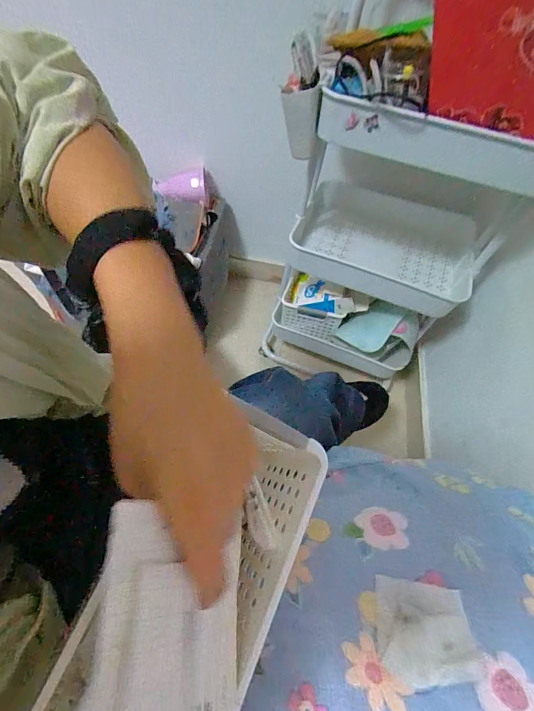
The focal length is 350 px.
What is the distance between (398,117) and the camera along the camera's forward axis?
0.559m

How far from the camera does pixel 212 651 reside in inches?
9.62

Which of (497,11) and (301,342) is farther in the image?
(301,342)

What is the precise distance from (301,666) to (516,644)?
0.521 ft

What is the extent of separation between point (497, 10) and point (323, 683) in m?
0.748

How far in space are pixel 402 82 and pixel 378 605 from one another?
0.674m

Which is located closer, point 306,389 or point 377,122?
point 377,122

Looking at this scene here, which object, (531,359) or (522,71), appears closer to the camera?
(522,71)

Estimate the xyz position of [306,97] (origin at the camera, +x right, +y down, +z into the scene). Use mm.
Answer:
(58, -419, 578)

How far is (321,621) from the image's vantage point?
291 mm

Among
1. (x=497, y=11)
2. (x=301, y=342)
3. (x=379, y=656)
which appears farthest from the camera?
(x=301, y=342)

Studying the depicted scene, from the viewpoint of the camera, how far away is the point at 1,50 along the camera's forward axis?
175 millimetres

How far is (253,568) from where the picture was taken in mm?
304

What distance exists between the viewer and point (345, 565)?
0.308 m

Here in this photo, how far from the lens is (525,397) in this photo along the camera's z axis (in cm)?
90.6

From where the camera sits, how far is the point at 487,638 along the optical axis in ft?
0.901

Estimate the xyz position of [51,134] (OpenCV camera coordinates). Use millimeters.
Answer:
(-121, -122, 182)

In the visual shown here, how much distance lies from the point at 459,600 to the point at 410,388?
0.938 m

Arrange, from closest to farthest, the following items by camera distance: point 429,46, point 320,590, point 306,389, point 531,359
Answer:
1. point 320,590
2. point 429,46
3. point 306,389
4. point 531,359

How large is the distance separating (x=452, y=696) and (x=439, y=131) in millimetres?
665

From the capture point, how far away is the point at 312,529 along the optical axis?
1.076 feet

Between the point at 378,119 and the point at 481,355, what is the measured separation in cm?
68.1

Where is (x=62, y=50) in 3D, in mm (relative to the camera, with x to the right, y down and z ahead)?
(-120, -176, 191)
